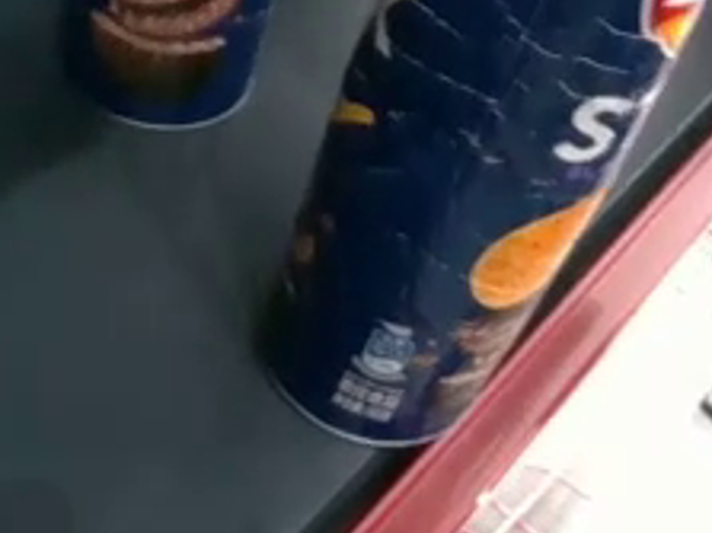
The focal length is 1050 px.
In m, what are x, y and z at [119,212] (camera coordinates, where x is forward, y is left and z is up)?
(0.318, 0.073, 0.016)

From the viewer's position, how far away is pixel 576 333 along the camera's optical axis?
1.166 feet

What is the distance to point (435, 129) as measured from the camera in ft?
0.729

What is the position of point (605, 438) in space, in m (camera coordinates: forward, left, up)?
(1.510, -0.348, -0.248)

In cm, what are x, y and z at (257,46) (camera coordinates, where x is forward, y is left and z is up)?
(34.9, 3.4, 7.1)

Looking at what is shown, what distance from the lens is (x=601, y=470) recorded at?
4.844 feet

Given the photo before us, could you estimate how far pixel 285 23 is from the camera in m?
0.396

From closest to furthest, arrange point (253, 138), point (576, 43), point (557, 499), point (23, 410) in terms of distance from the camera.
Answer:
point (576, 43) < point (23, 410) < point (253, 138) < point (557, 499)

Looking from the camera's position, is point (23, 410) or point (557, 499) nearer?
point (23, 410)

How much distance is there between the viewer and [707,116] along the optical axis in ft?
1.413

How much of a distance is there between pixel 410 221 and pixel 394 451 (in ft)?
0.264

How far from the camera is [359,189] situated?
0.242 metres

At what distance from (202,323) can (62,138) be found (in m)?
0.083

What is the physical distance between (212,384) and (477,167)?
0.341ft

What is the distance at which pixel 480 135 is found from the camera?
21.7 centimetres

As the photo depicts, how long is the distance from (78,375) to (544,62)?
0.148 meters

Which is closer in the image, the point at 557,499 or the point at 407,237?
the point at 407,237

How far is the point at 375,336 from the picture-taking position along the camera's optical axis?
0.263m

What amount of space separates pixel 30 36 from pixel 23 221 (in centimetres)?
8.4

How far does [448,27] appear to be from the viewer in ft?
0.684

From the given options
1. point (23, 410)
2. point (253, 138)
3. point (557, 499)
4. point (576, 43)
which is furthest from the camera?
point (557, 499)

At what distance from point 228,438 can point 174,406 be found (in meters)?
0.017
